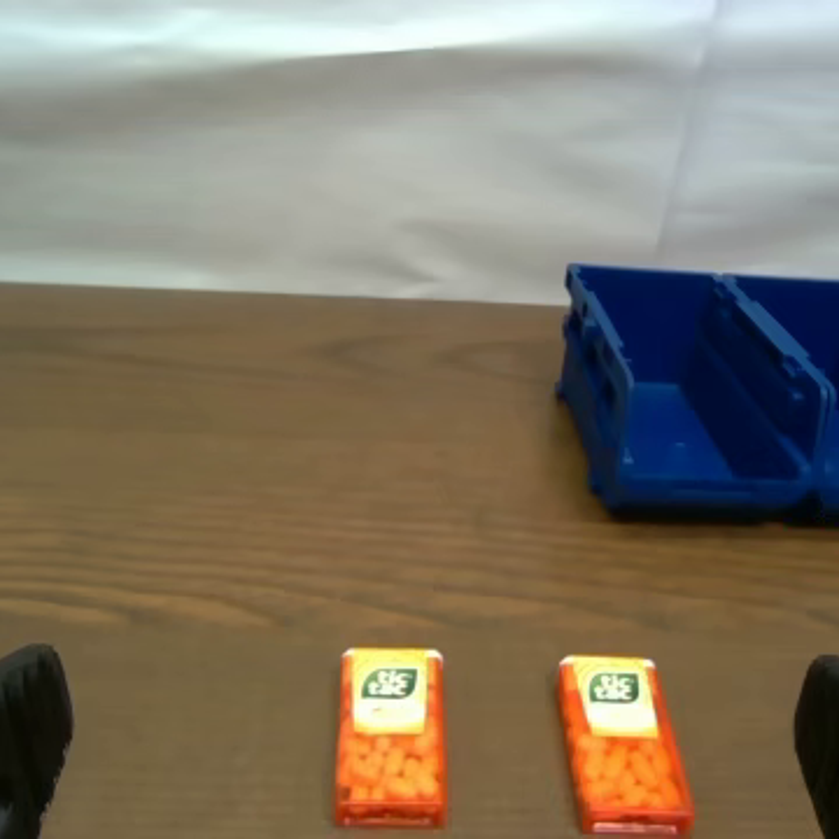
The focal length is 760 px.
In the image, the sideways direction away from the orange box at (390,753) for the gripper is right.
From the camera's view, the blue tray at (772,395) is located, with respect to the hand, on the right.
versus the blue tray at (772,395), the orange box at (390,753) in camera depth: closer
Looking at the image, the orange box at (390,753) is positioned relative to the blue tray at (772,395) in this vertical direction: down.
